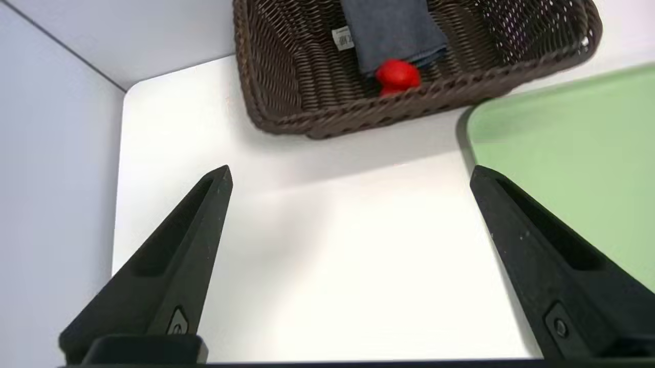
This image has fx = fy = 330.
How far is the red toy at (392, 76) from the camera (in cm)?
33.0
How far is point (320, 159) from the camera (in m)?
0.381
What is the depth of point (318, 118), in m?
0.283
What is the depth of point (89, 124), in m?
0.420
